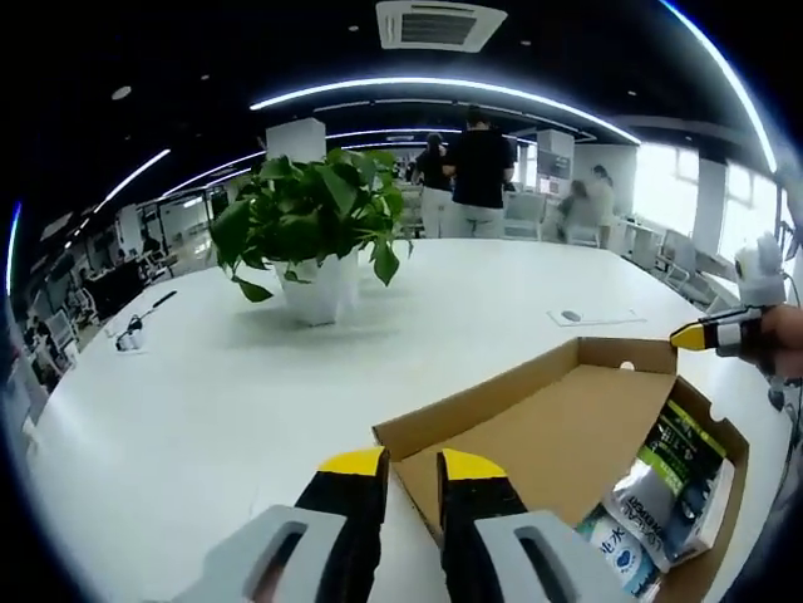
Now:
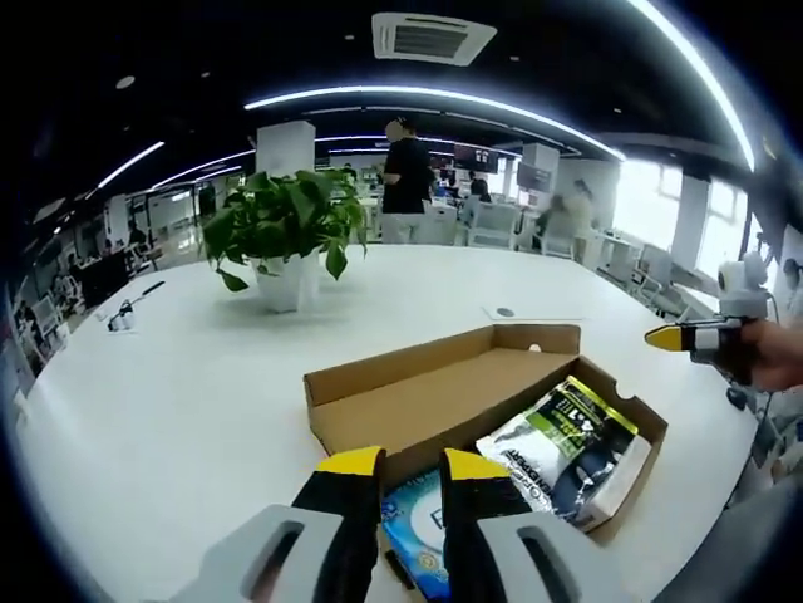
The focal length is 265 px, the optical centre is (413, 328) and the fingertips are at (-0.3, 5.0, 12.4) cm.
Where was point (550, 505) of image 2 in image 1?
[662, 548]
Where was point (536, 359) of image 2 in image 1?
[629, 380]
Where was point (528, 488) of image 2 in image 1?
[646, 534]
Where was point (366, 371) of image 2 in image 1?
[449, 412]
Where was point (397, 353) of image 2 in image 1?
[485, 386]
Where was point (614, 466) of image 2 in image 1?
[708, 495]
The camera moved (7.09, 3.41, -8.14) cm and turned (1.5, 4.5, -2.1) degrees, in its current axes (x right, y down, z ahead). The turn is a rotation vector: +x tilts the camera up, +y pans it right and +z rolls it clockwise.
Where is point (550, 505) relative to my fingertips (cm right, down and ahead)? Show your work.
In image 1: (662, 548)
Lens distortion: too large to triangulate
Depth by eye ~ 16.7 cm
Right of the camera ~ 11.7 cm
Down from the camera ~ 15.2 cm
Offset = (right, down, depth) - fingertips = (11.7, 15.2, 16.7) - (-0.3, 5.0, 12.4) = (12.0, 10.2, 4.3) cm
Is that point where the fingertips would close? no
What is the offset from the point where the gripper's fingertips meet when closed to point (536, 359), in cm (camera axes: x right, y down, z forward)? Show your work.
In image 1: (629, 380)
Lens distortion: too large to triangulate
Depth by eye ~ 30.7 cm
Right of the camera ~ 15.4 cm
Down from the camera ~ 4.0 cm
Offset = (right, down, depth) - fingertips = (15.4, 4.0, 30.7) - (-0.3, 5.0, 12.4) = (15.7, -1.0, 18.3) cm
Is that point where the fingertips would close? no
